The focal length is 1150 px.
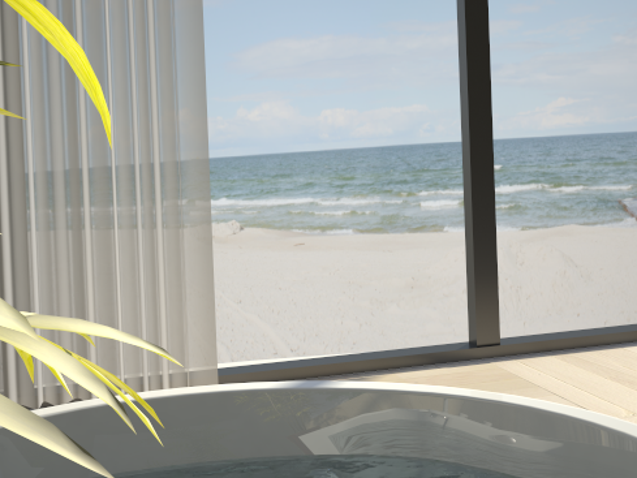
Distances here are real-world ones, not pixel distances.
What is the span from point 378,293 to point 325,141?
1.95m

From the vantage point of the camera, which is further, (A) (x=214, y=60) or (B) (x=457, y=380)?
(A) (x=214, y=60)

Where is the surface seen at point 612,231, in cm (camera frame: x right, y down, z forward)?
(357, -10, 1411)

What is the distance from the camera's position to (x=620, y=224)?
14100mm

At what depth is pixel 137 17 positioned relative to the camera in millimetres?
2945

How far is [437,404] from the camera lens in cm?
246

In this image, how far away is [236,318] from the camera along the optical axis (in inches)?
545

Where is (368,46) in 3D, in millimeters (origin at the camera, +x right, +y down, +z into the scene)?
(596, -2313, 13707)

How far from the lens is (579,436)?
223 centimetres

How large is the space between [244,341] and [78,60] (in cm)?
1345

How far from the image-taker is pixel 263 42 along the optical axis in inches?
532

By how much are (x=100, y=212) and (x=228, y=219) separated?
423 inches

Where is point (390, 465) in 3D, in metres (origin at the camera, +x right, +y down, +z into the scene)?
(0.15, 0.46, 2.44)

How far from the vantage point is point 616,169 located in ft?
46.0

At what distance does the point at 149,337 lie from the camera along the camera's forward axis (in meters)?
3.06

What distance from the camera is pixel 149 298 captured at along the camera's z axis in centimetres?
303

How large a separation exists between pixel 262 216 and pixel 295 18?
7.84 feet

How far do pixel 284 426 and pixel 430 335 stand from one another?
11775mm

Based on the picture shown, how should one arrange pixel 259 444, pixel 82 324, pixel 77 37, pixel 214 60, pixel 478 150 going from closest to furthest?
pixel 82 324 → pixel 259 444 → pixel 77 37 → pixel 478 150 → pixel 214 60

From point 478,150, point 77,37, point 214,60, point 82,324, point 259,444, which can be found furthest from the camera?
point 214,60

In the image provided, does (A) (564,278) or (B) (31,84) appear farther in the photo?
(A) (564,278)

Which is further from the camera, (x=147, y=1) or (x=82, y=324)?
(x=147, y=1)

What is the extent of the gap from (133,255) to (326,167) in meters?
10.9
